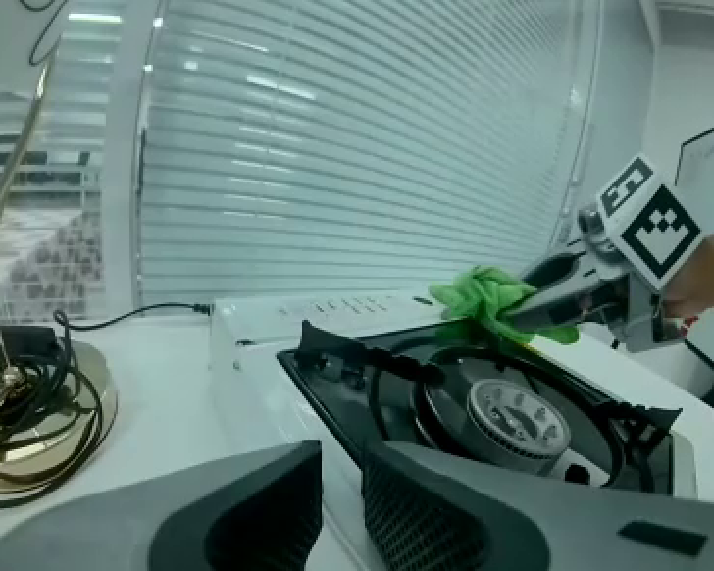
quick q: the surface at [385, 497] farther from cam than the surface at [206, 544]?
yep
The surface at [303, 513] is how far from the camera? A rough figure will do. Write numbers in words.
nine centimetres
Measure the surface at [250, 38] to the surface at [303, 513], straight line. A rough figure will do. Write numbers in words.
forty-five centimetres
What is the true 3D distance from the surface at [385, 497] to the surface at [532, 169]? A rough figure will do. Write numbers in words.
eighty-five centimetres
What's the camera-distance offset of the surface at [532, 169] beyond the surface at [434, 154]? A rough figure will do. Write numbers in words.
nineteen centimetres
